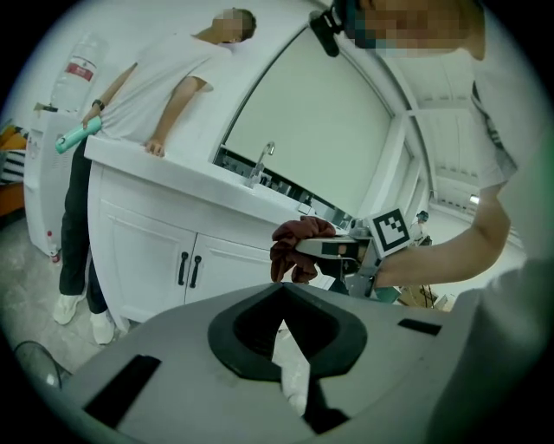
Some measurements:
[request] In this picture, how far from the camera is the point at x=288, y=216?
[reply] About 34.1cm.
[request] what depth is the point at x=351, y=208 at
[reply] Somewhere near 141.9cm.
[request] From the camera's point of view, is the point at x=384, y=128 more than 57cm away?
[reply] yes
[request] How far does the point at x=267, y=263 lie from the point of view of this shot?
[reply] Approximately 41.9cm.
[request] how far apart the point at x=344, y=201 and the point at x=288, y=216
[reply] My estimate is 121.0cm.
